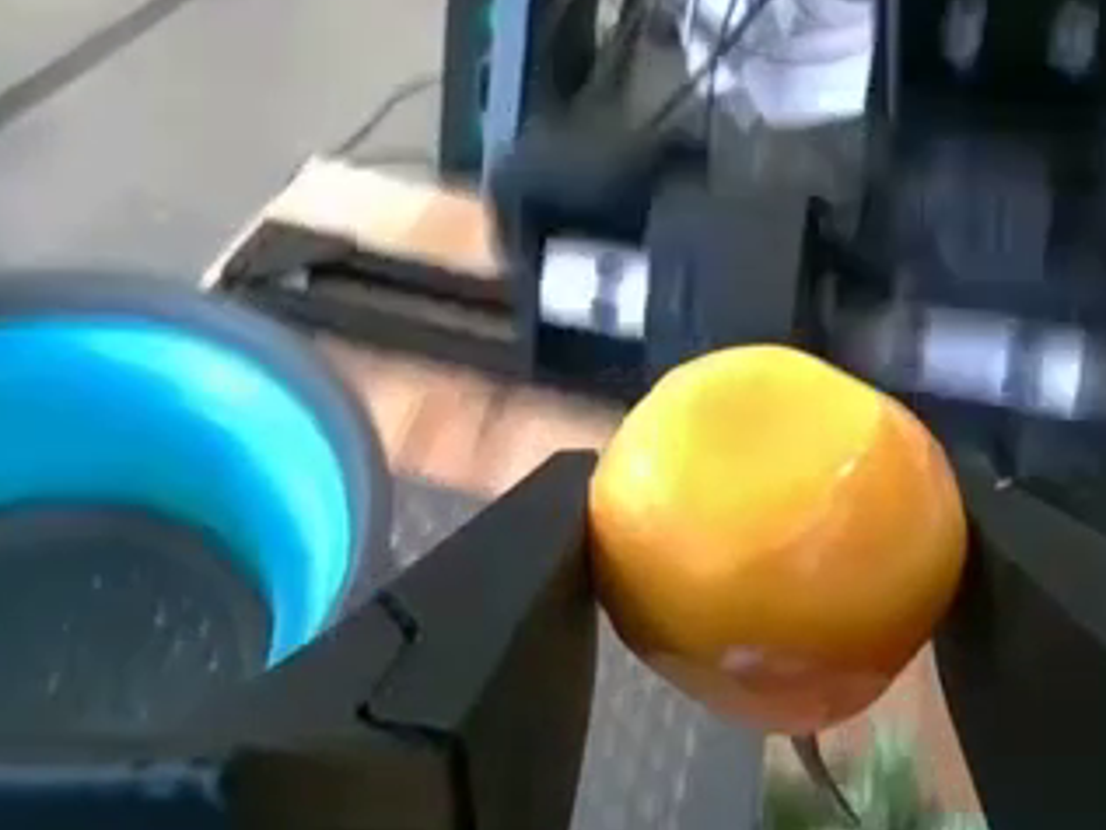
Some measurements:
Query: check: width of the orange fruit < 0.7 inches?
Result: Nope.
